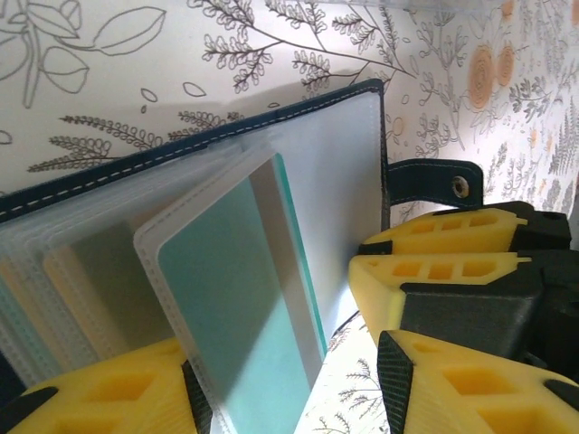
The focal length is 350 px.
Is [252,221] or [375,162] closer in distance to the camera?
[252,221]

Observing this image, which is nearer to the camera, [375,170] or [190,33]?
[190,33]

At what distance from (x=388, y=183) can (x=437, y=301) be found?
7.2 cm

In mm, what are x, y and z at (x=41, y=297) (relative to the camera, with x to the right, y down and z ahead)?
(-56, 18, 77)

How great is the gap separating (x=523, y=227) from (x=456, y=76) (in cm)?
11.3

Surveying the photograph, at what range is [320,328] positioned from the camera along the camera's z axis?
13.0 cm

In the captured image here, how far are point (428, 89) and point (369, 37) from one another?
0.06 m

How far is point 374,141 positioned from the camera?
0.15 m

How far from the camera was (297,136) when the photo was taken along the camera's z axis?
12.3 centimetres

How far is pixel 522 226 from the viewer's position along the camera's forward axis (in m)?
0.13

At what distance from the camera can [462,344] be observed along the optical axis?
4.32 inches

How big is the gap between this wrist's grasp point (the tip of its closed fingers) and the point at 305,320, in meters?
0.03

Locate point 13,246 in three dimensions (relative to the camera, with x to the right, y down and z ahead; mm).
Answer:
(-59, 6, 73)

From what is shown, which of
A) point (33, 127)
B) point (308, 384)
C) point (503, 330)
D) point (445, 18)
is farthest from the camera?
point (445, 18)

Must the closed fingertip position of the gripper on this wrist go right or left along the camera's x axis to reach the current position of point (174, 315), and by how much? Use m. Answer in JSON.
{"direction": "left", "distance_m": 0.026}

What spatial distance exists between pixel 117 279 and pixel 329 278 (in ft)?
0.28

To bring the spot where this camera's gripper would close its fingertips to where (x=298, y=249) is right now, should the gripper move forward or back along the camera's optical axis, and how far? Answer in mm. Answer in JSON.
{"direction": "forward", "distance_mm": 20}

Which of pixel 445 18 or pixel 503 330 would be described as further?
pixel 445 18

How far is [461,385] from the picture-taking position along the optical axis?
71 mm

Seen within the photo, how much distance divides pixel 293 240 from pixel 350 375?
0.11 m

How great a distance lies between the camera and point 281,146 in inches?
4.67

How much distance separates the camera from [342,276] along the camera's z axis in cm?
15.4

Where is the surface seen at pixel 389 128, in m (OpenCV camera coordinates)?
(0.046, -0.042, 0.167)

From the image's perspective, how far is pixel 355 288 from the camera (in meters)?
0.15

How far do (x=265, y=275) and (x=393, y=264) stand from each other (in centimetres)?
5.8

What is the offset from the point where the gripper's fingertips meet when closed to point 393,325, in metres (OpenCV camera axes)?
(0.033, 0.003, 0.027)

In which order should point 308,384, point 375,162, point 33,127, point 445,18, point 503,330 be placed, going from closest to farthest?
point 33,127, point 503,330, point 308,384, point 375,162, point 445,18
